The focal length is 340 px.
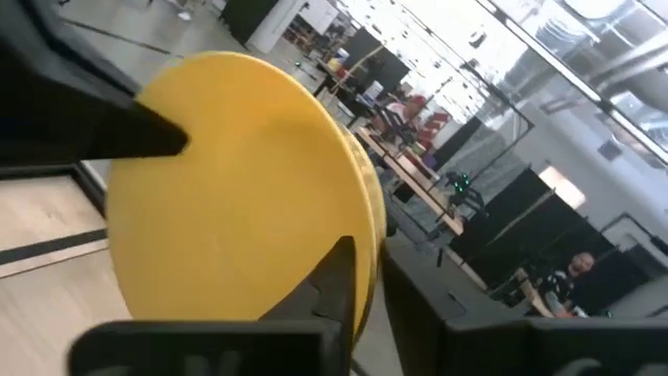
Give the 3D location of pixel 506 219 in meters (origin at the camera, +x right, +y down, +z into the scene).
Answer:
(2.084, 0.358, 4.082)

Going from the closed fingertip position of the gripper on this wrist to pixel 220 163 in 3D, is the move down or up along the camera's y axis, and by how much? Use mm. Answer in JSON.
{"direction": "up", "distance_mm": 30}

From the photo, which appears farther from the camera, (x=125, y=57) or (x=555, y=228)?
(x=555, y=228)

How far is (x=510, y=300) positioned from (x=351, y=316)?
3.80m

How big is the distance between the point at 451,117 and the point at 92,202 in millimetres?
3702

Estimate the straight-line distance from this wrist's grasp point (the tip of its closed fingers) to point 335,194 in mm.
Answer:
24

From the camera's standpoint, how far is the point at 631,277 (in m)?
3.52

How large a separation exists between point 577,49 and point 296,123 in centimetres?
436.0

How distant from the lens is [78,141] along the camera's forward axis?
114 mm

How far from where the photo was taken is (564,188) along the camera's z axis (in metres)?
3.75

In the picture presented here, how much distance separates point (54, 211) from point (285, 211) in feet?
1.65

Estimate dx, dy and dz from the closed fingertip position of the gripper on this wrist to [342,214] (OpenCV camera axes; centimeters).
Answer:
(-0.8, -1.0, 1.2)

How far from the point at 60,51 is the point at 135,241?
0.255 ft

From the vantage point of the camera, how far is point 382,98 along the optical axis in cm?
314.8

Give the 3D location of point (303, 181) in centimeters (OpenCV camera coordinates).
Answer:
(-1.2, -0.4, 13.2)

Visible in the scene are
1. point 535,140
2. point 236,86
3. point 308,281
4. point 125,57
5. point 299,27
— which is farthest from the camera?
point 299,27

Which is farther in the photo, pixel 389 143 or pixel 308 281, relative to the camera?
pixel 389 143

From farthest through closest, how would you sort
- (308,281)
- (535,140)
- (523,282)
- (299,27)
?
(299,27) > (535,140) > (523,282) > (308,281)

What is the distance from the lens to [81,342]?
0.04 metres

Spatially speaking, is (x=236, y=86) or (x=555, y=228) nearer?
(x=236, y=86)

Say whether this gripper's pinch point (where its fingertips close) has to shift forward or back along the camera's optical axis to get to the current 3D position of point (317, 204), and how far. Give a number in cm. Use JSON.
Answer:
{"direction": "forward", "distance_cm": 2.0}

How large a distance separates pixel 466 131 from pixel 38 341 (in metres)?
3.92

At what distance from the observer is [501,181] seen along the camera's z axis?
4.09 metres

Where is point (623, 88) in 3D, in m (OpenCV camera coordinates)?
(2.903, -1.026, 3.363)

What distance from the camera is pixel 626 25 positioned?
3131 millimetres

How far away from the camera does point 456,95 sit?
12.157 ft

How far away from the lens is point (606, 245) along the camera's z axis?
3.64m
